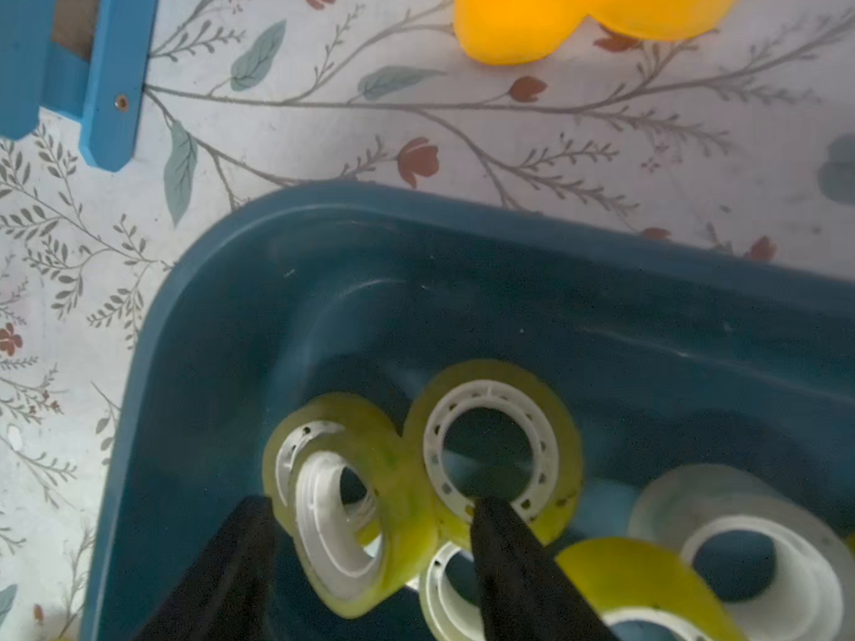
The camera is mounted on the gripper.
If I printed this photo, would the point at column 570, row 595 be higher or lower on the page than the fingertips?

lower

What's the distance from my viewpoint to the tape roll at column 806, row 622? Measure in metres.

0.106

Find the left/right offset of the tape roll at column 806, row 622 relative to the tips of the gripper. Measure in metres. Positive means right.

0.111

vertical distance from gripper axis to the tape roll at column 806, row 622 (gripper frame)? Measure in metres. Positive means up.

-0.032

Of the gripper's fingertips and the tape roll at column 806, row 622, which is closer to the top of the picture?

the gripper's fingertips

